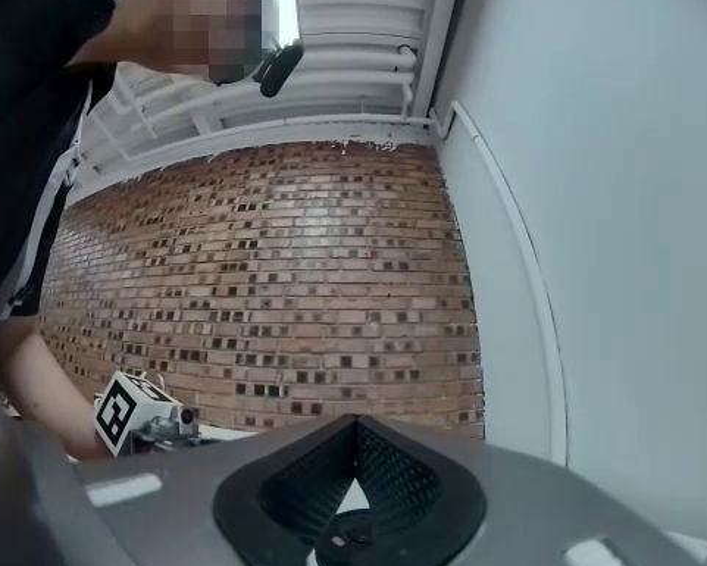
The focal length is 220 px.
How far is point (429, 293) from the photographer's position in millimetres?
930

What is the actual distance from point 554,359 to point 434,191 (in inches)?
39.87

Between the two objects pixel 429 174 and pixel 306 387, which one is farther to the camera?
pixel 429 174

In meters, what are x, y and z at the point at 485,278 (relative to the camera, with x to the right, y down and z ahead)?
(0.536, -0.027, 0.829)

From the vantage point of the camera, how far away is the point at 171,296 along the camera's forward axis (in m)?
0.925

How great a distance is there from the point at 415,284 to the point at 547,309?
0.531 metres

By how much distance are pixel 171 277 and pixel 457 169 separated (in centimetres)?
156.3

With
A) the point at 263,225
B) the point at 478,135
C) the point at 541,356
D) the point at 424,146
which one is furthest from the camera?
the point at 424,146

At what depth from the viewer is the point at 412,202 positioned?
1.129 metres

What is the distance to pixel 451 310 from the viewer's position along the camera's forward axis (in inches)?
35.43

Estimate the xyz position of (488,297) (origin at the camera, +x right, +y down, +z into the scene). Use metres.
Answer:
(0.538, 0.050, 0.804)

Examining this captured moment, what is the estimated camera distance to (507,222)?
27.01 inches

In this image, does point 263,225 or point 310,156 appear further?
point 310,156

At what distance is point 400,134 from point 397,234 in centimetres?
86.4

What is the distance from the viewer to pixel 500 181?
0.692 metres

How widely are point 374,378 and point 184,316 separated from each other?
0.893 metres

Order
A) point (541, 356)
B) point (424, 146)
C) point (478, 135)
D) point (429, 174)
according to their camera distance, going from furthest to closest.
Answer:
point (424, 146)
point (429, 174)
point (478, 135)
point (541, 356)

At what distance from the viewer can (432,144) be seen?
1.349m

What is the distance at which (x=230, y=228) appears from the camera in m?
1.066

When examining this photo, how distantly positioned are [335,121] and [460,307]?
4.336 ft

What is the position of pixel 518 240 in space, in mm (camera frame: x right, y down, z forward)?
(515, -145, 607)

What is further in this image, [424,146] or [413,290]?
[424,146]

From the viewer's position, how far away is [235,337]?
85.3cm
